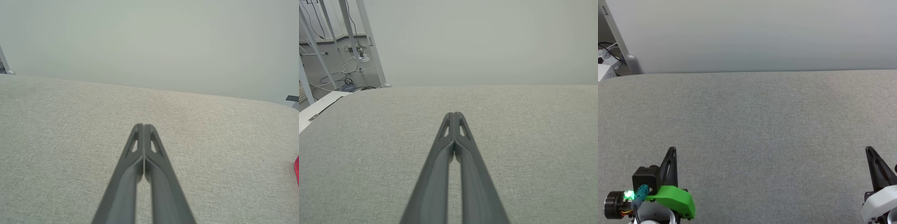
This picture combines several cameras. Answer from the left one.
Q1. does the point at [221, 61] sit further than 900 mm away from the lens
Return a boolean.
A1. False

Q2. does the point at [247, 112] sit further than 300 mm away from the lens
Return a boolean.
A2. True

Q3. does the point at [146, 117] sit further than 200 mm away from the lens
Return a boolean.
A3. True

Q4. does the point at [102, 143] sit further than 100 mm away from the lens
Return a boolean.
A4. True

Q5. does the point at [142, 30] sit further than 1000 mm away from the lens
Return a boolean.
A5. False

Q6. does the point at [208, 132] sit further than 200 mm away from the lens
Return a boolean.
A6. True

